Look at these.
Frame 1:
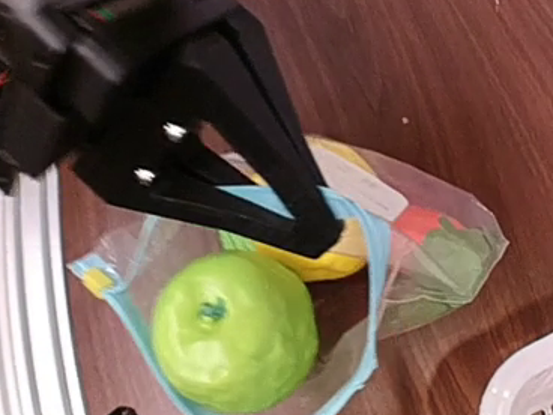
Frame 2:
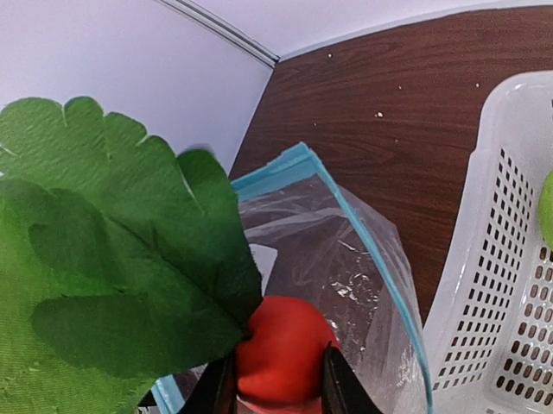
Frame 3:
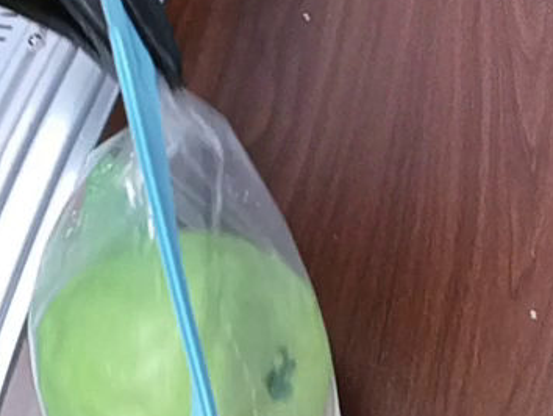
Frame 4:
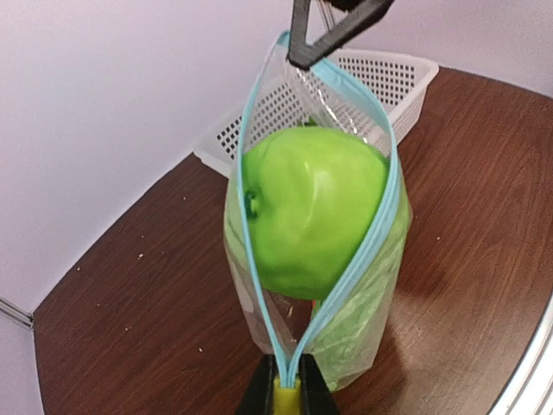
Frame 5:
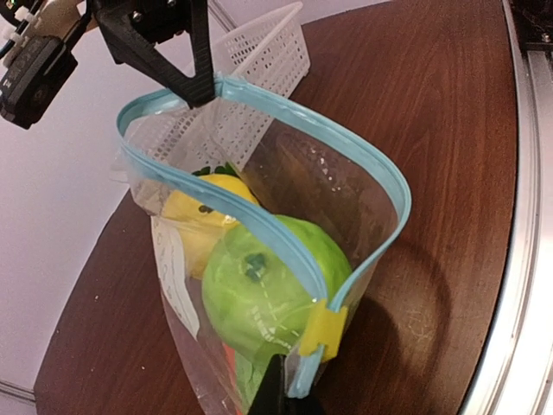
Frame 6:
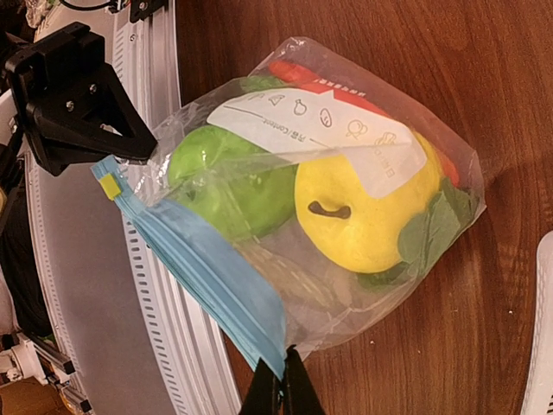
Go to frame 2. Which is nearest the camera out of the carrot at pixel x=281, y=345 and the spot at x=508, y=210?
the carrot at pixel x=281, y=345
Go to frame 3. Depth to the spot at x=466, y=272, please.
30.2 cm
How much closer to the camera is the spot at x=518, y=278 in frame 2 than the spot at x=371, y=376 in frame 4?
7.5 cm
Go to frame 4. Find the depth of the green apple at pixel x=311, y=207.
9.3 cm
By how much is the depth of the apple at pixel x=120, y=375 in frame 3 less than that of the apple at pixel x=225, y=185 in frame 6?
3.8 cm
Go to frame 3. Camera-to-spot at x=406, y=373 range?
28.1 cm
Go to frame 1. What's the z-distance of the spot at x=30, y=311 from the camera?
37.6 cm
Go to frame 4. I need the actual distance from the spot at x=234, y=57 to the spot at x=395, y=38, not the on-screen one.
42.0 cm
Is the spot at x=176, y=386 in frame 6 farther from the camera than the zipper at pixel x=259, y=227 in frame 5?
yes
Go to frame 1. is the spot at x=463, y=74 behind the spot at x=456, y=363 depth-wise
yes
